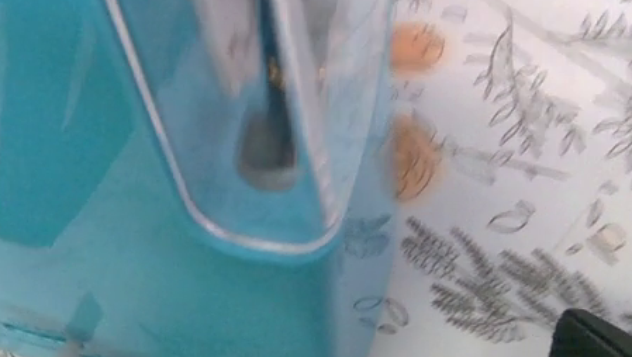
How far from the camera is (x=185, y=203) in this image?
0.227ft

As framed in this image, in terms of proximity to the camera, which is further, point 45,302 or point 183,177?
point 45,302

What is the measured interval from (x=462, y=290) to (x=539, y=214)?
2.9 centimetres

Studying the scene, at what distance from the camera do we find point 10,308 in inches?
4.24

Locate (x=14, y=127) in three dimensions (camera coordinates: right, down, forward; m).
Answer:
(-0.034, -0.006, 0.064)

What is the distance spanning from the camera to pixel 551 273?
0.145 metres

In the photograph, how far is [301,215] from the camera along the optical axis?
0.073 meters

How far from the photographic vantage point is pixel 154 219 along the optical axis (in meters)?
0.073

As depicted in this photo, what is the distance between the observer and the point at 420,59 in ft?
0.582

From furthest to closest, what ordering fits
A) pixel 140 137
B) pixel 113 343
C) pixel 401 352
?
1. pixel 401 352
2. pixel 113 343
3. pixel 140 137

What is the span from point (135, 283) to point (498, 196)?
99 millimetres

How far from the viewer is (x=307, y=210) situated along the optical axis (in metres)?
0.073

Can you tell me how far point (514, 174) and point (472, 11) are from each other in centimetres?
5.9

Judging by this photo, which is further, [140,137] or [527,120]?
[527,120]

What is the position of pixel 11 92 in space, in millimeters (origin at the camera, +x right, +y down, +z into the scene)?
(-32, -9, 60)

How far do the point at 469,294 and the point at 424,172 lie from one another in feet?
0.107

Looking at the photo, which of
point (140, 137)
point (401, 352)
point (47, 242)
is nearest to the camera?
point (140, 137)

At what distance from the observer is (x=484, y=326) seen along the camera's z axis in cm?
13.8

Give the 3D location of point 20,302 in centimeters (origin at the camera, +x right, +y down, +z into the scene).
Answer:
(-5.3, 2.2, 10.5)

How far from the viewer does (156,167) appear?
0.213ft

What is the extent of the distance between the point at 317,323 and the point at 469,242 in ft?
0.230

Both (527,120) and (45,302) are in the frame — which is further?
(527,120)
